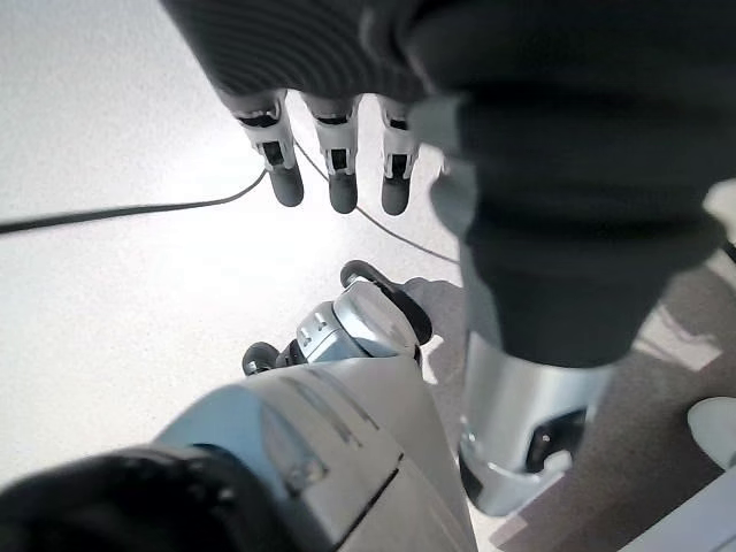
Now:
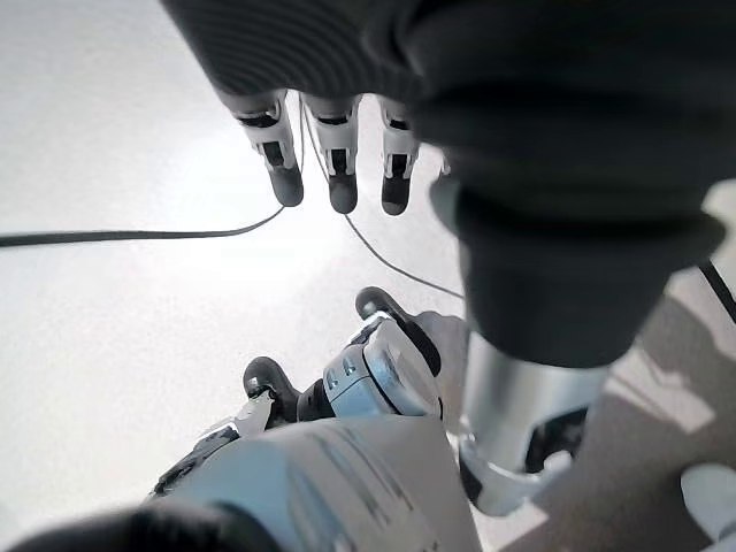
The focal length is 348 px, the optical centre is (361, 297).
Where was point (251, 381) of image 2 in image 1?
[249, 365]
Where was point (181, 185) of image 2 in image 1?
[161, 183]
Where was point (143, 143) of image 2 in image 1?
[119, 146]
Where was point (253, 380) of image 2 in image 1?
[251, 363]
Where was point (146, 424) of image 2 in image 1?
[159, 420]
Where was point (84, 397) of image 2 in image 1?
[98, 400]
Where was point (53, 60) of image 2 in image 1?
[26, 77]
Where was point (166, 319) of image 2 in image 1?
[164, 316]
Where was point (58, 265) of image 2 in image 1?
[56, 276]
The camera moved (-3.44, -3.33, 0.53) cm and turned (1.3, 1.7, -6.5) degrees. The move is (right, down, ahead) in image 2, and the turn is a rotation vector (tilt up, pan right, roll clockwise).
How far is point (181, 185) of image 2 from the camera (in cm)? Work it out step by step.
Match in image 1: (161, 183)
Lens distortion: small
Corrected for the turn = (161, 183) rotated by (-1.3, -1.7, 6.5) degrees = (163, 167)
Parallax in x = 163 - 181 = -18 px
Pixels from centre = 163 - 361 = -198 px
Depth = (focal length * move right - pixels from centre * move ahead) / parallax = (348 * (-3.44) - (-198) * 0.53) / (-18) = (-1197.12 - (-104.94)) / (-18) = -1092.18 / (-18) = 60.7 cm
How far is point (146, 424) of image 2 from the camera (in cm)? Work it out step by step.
Match in image 1: (159, 420)
Lens distortion: small
Corrected for the turn = (159, 420) rotated by (-1.3, -1.7, 6.5) degrees = (130, 406)
Parallax in y = 406 - 424 = -18 px
Pixels from centre = 406 - 297 = 109 px
Depth = (focal length * move down - pixels from centre * move ahead) / parallax = (348 * (-3.33) - 109 * 0.53) / (-18) = (-1158.84 - 57.77) / (-18) = -1216.61 / (-18) = 67.6 cm
